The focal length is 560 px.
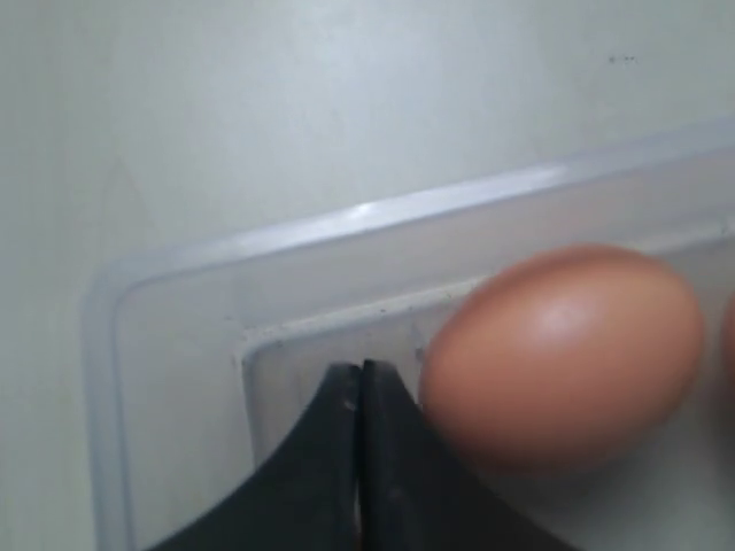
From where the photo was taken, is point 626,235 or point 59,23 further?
point 59,23

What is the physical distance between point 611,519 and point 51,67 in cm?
20.7

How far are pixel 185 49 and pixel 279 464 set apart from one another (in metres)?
0.145

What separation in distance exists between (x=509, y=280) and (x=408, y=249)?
1.79 inches

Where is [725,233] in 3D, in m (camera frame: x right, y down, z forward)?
(0.094, -0.005, 0.149)

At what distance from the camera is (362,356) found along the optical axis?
0.150m

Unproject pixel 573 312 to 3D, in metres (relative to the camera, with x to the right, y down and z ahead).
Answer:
(0.038, 0.011, 0.104)

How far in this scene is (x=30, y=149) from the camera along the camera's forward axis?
0.177 m

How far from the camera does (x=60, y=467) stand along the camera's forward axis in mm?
152

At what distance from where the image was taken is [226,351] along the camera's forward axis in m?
0.154

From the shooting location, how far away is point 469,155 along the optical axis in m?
0.162

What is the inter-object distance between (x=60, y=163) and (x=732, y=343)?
0.598 feet

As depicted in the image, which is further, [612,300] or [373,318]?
[373,318]

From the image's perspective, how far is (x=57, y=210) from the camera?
0.171m

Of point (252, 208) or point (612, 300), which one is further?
point (252, 208)

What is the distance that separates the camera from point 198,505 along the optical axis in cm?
14.5

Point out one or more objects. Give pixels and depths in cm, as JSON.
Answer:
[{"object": "box", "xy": [345, 218], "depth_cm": 16.1}, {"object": "egg", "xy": [563, 356], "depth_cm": 10.2}]

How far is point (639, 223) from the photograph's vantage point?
0.499 ft
